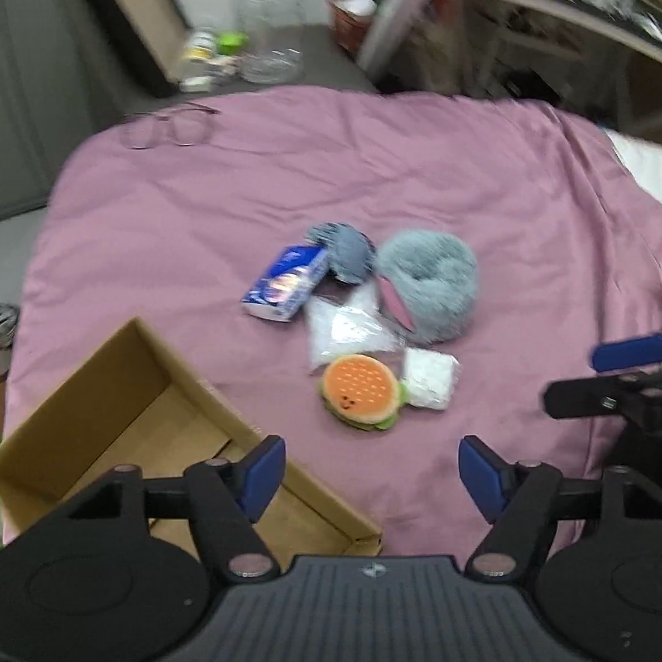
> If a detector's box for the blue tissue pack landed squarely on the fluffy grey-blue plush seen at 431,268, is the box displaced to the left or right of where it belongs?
right
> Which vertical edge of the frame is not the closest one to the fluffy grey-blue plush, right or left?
left
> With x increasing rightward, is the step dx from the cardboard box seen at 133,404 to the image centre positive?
yes
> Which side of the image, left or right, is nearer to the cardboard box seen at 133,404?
left
